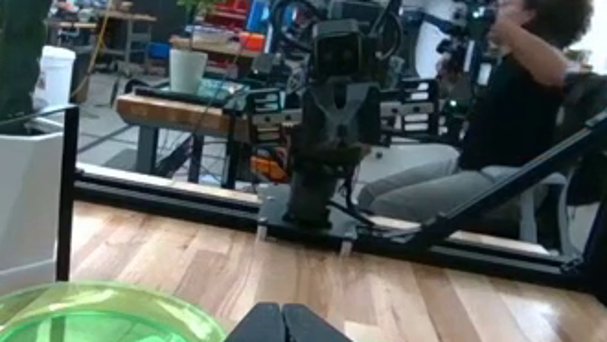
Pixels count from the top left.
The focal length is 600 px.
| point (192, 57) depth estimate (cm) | 210 |
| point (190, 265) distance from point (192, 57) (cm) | 156 |
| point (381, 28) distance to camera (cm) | 68 |
